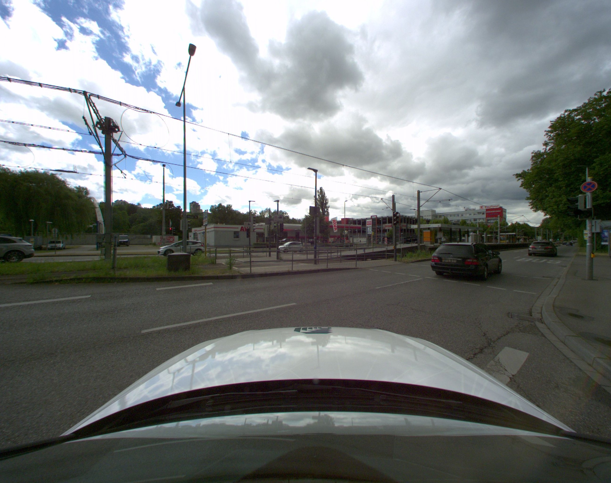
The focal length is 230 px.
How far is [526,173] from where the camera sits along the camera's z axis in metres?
37.3

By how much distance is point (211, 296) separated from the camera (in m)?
6.08

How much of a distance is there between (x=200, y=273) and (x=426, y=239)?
3027cm

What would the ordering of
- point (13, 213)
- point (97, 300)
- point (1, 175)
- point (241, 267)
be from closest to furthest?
point (97, 300), point (241, 267), point (1, 175), point (13, 213)

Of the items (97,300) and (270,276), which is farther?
(270,276)

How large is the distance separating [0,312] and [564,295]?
44.1 feet

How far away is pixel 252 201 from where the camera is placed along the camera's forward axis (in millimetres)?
22580

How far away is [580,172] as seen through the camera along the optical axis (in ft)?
96.9

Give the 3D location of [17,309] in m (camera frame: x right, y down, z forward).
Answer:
(-6.24, 1.46, 4.89)

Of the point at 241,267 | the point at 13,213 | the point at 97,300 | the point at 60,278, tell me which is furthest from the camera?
the point at 13,213

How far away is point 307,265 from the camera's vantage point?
473 inches

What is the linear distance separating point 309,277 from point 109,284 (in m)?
6.60

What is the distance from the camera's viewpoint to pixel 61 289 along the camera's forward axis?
21.3 ft

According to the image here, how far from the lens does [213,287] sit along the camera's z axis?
707 cm

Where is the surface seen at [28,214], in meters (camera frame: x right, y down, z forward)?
(-50.44, -4.50, 41.01)

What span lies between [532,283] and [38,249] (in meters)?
27.0

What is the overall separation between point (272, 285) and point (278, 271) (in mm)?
2023

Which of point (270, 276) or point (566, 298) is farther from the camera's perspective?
point (270, 276)

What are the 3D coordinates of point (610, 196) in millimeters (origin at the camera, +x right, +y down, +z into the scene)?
(34626, -4940, 26309)

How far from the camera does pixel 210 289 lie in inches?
265

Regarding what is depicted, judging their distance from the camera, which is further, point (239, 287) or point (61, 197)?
point (61, 197)

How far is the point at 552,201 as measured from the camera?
30.3 meters

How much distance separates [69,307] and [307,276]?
21.8 ft
